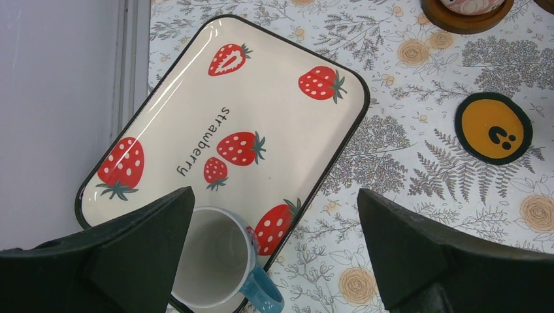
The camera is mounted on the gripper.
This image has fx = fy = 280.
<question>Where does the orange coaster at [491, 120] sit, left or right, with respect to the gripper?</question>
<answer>right</answer>
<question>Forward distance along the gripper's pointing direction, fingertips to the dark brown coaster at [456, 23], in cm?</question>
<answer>28.7 cm</answer>
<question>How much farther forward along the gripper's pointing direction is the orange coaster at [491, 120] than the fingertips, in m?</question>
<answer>0.170 m</answer>
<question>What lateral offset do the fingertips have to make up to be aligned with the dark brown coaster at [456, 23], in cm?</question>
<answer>right: 23.4 cm</answer>
